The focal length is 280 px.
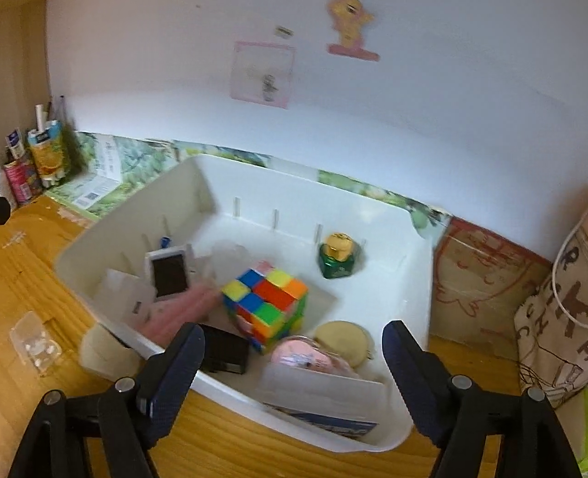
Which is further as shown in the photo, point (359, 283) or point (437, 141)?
point (359, 283)

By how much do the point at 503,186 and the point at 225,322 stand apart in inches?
12.55

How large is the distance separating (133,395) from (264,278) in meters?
0.186

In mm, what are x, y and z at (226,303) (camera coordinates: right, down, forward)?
(-59, 57, 240)

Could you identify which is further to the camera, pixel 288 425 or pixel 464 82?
pixel 464 82

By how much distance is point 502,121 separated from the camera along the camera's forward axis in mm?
202

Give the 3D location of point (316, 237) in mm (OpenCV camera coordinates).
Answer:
(29, -2, 363)

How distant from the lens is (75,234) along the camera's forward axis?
346 millimetres

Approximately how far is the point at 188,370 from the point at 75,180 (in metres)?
0.597

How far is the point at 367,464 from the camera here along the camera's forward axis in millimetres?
173

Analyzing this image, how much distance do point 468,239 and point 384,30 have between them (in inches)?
9.61

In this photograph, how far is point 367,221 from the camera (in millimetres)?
321

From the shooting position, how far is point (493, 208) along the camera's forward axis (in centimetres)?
25.4

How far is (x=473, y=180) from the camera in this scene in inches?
9.79

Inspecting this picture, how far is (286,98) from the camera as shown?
0.914 ft

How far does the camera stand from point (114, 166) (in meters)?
0.448

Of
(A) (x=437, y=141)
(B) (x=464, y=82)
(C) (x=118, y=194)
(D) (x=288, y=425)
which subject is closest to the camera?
(D) (x=288, y=425)
